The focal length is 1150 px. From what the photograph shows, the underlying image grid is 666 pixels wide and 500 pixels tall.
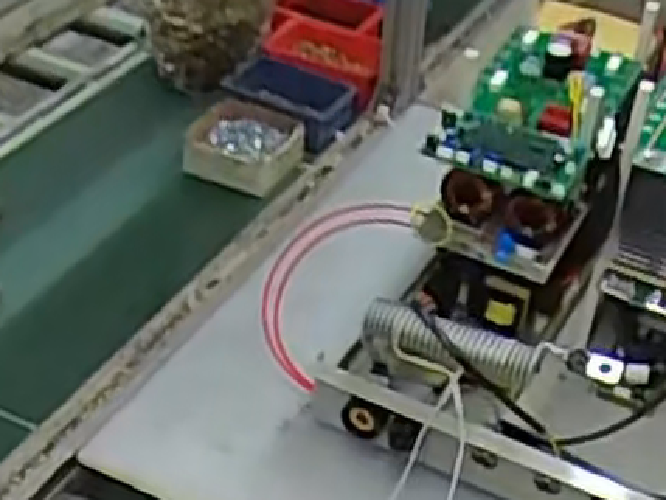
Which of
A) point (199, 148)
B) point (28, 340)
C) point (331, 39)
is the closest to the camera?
point (28, 340)

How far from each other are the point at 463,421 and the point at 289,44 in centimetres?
62.5

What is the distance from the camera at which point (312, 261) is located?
107.1cm

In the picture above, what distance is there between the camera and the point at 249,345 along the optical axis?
1.054 metres

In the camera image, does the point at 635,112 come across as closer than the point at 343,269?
Yes

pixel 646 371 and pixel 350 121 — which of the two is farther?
pixel 350 121

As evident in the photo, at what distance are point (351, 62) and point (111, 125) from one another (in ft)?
1.076

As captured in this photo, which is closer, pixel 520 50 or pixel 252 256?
pixel 520 50

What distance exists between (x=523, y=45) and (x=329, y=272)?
276 mm

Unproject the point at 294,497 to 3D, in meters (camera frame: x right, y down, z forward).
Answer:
(-0.032, 0.205, 0.950)

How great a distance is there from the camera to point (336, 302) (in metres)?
1.119

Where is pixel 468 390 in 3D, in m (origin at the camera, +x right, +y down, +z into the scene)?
(0.112, 0.116, 0.943)

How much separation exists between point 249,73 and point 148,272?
0.312m

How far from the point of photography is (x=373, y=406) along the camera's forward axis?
936 millimetres

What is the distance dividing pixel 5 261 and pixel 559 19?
0.573 meters

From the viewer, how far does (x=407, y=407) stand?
0.928 metres

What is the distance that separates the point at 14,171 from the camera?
3.802 feet

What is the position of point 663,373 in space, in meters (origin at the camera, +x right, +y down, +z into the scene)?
(0.301, 0.112, 1.027)

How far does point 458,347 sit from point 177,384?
0.265 meters

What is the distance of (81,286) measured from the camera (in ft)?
3.721

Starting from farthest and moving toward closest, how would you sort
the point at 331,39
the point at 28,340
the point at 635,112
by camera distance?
the point at 331,39, the point at 28,340, the point at 635,112

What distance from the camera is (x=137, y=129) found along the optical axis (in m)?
1.235

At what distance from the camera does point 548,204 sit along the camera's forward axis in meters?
0.955
